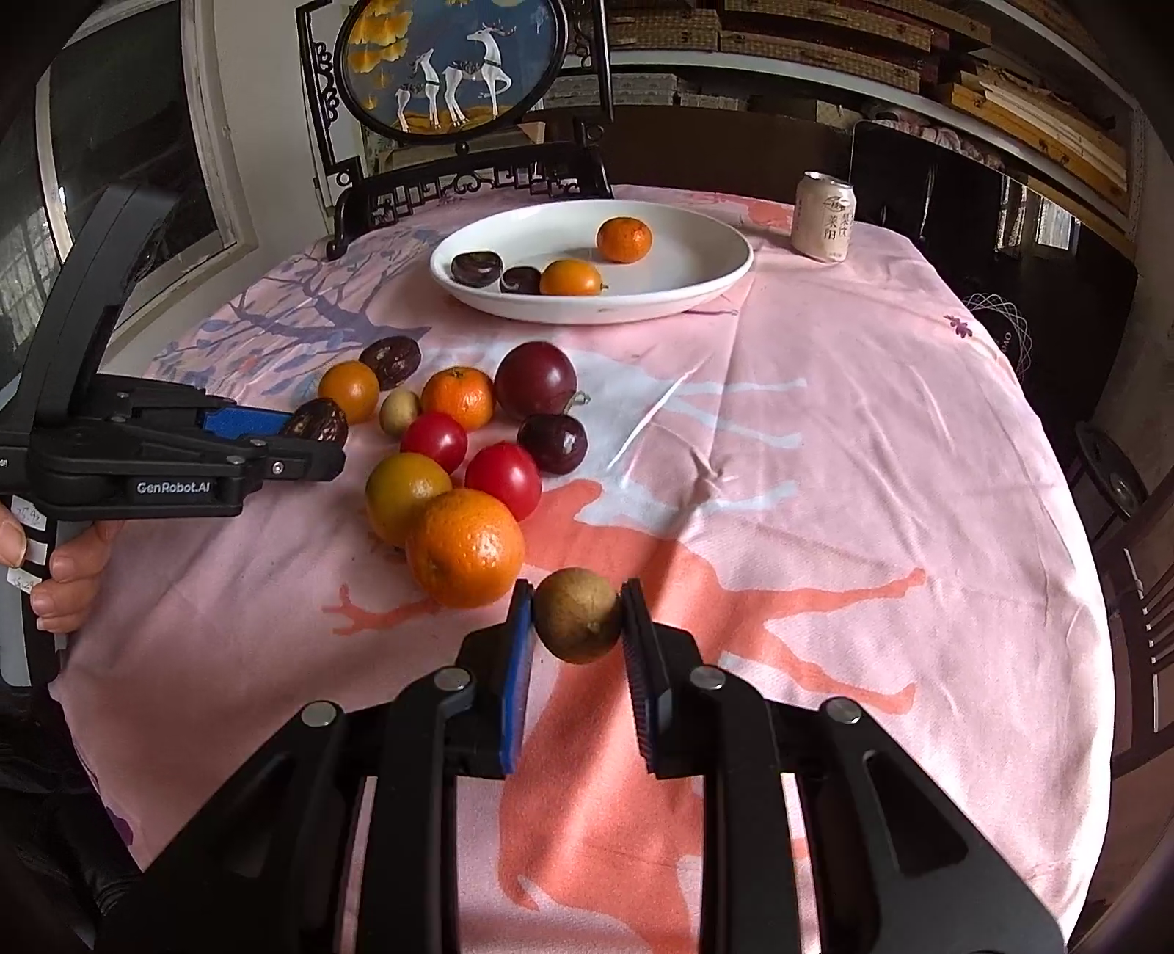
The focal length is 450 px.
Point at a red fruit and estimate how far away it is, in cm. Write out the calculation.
Position in the image: (503, 472)
Opposite edges: (475, 455), (540, 497)
Size in the image = sqrt((540 - 475)**2 + (497 - 455)**2) = 77 px
Physical size ~ 3.0 cm
Distance from the camera = focal length * physical size / size in the image = 450 * 3.0 / 77 = 17.5 cm
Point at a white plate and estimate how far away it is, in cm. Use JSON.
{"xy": [698, 256], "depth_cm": 34.6}
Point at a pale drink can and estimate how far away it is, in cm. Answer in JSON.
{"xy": [825, 203], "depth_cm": 33.3}
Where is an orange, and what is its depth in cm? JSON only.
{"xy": [467, 544], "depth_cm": 13.4}
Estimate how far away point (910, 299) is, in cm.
30.1
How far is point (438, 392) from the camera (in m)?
0.204
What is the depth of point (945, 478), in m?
0.175
